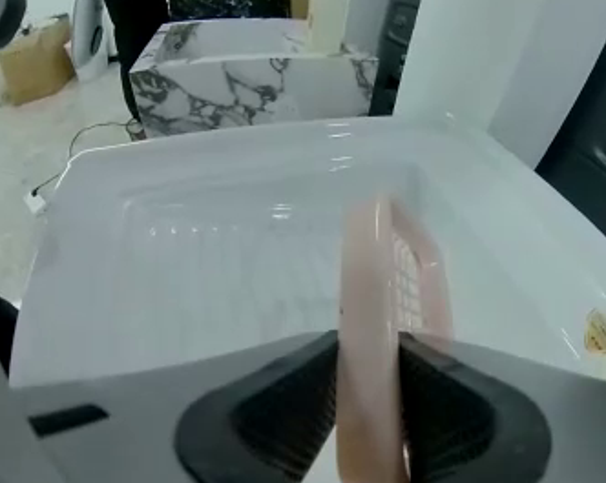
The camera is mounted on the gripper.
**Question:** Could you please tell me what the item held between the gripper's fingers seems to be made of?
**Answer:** It seems to be made of plastic.

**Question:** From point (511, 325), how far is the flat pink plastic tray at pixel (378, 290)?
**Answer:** 15.2 centimeters

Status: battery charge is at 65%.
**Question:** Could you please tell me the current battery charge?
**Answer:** The battery charge is at 65%.

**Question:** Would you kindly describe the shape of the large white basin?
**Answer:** It is roughly rectangular with rounded corners.

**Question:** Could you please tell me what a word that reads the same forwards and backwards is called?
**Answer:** A palindrome

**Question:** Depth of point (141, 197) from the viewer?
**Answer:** 23.3 centimeters

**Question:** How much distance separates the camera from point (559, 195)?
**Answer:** 20.4 centimeters

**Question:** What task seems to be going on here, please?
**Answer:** Moving a held item over a white basin

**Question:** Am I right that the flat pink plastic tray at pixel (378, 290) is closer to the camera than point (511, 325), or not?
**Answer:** yes

